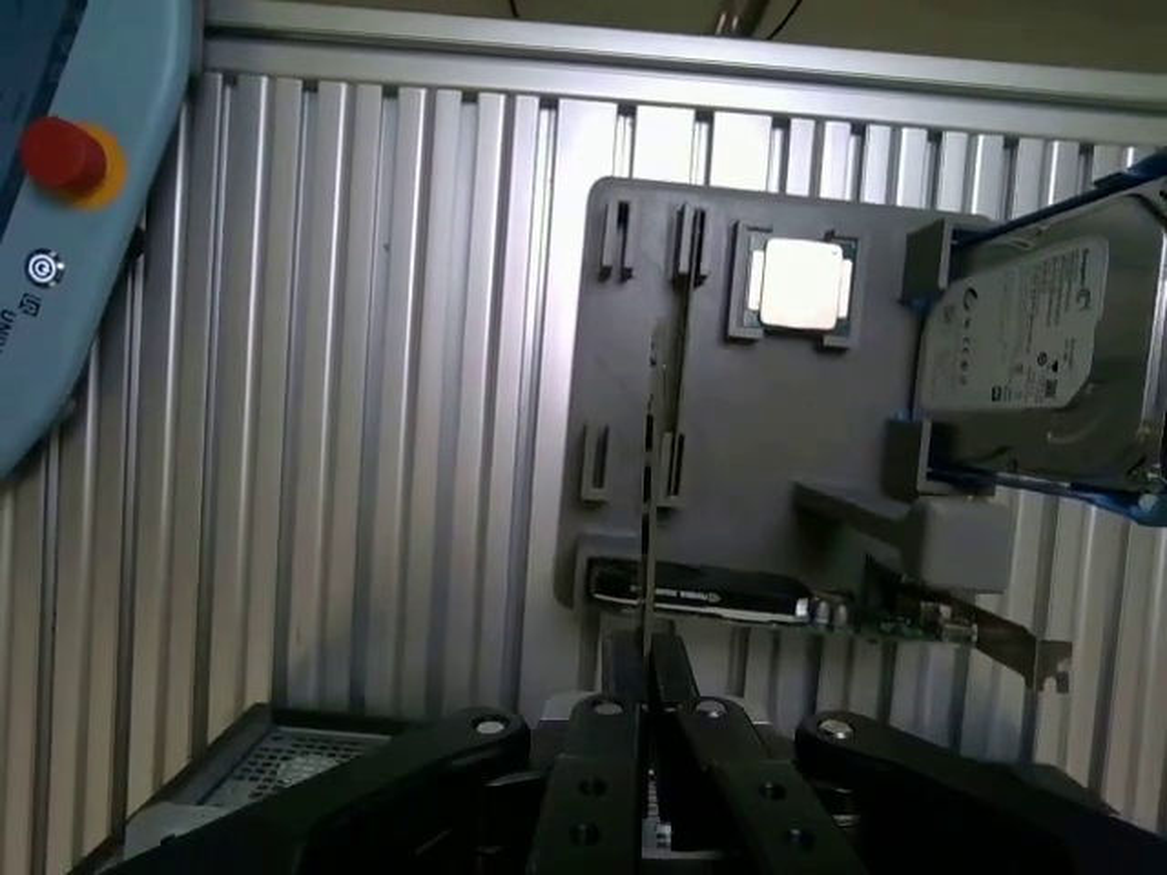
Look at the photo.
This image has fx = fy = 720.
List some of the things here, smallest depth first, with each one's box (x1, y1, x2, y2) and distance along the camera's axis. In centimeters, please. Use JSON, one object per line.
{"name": "silver hard drive", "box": [915, 180, 1167, 494], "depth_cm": 26.3}
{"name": "computer processor chip", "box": [738, 230, 859, 339], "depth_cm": 34.3}

